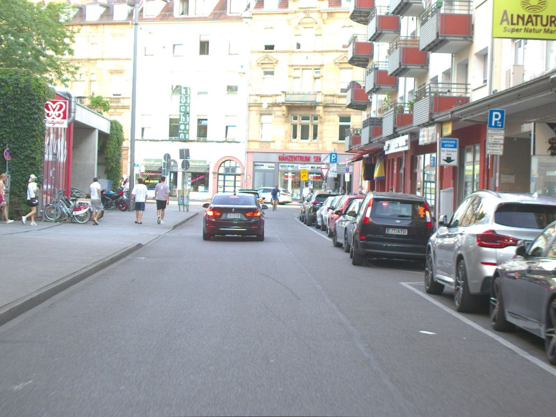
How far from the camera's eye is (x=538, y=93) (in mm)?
28110

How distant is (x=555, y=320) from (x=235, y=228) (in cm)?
2284

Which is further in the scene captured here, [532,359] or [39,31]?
[39,31]

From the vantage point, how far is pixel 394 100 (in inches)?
2398

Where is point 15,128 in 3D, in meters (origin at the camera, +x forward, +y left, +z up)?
(43.21, 9.56, 2.89)

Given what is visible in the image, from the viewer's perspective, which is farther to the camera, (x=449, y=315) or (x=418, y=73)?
(x=418, y=73)

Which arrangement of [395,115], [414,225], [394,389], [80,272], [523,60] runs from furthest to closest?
[395,115], [523,60], [414,225], [80,272], [394,389]

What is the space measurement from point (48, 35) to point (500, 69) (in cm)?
2538

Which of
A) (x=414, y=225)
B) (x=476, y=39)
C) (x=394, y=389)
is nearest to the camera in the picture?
(x=394, y=389)

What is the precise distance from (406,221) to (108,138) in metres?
44.7

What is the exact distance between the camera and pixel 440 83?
50697 mm

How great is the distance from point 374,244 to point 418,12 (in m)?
30.2

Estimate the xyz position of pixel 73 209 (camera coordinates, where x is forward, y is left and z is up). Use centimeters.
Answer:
(4486, 773, -4)

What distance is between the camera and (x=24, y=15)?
54821mm

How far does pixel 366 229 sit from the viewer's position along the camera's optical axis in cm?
2543

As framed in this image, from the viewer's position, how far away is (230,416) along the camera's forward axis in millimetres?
8106

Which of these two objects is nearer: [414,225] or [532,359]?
[532,359]

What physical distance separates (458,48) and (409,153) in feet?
56.1

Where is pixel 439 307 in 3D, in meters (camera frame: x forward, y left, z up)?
(16.91, -2.28, -1.39)

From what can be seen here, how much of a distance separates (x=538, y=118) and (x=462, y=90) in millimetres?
11458

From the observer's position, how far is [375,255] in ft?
82.1

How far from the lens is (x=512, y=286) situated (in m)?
13.9

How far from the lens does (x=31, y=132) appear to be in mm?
43212
